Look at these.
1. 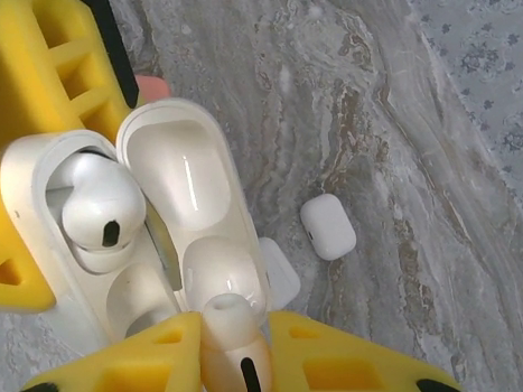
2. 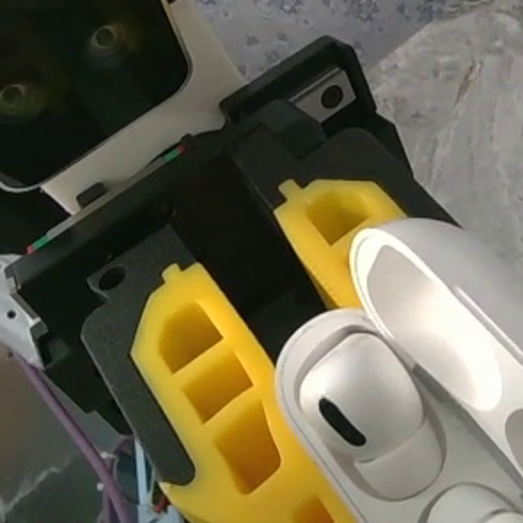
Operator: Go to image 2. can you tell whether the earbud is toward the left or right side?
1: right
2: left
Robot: 1
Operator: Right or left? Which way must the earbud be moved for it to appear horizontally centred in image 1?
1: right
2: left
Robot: 1
